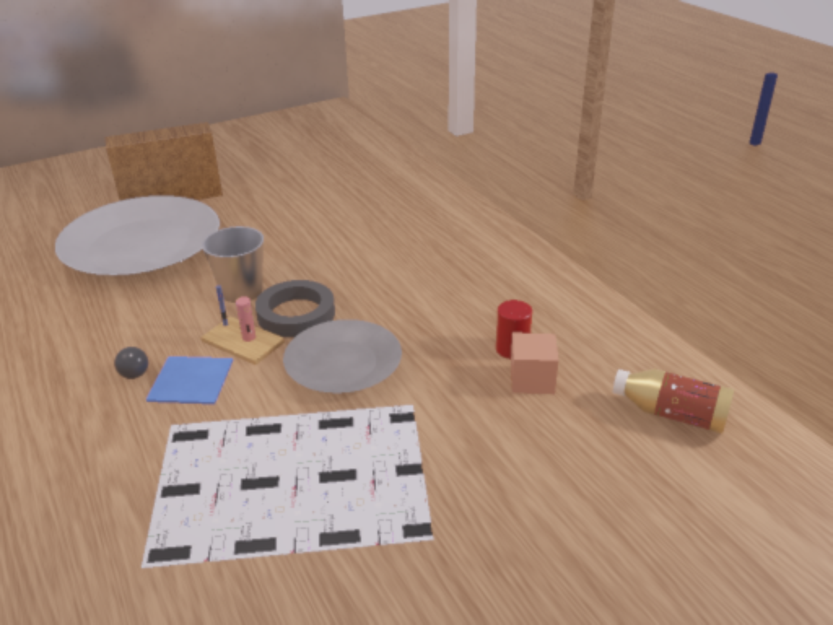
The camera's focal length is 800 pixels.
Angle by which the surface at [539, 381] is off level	90 degrees
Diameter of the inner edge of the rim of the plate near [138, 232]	10.0 in
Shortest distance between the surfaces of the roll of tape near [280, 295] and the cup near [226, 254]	0.8 in
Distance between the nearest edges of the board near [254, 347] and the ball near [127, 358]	3.2 in
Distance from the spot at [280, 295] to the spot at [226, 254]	4.4 in
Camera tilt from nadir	55 degrees
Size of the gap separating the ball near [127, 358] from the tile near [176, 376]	0.7 in
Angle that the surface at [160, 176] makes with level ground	90 degrees
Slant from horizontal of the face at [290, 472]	0 degrees
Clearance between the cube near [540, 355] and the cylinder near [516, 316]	0.5 in
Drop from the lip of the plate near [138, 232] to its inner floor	0.9 in
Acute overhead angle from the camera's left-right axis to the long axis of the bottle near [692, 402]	26 degrees
